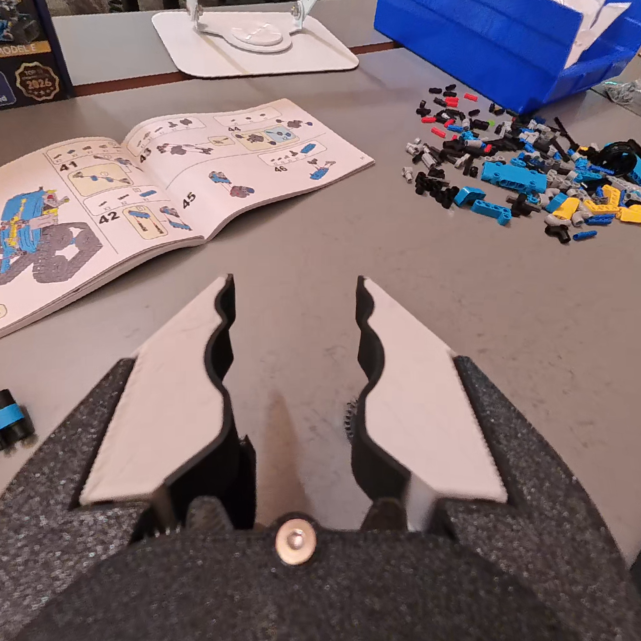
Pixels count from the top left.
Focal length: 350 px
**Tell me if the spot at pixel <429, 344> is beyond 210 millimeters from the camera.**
no

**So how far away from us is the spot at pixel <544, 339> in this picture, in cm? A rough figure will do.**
25 centimeters

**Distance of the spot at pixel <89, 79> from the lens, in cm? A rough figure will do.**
32 centimeters

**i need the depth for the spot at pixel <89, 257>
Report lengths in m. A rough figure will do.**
0.20 meters

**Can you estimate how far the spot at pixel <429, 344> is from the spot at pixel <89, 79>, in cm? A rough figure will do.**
42 centimeters

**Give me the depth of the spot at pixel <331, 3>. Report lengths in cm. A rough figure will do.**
55 centimeters

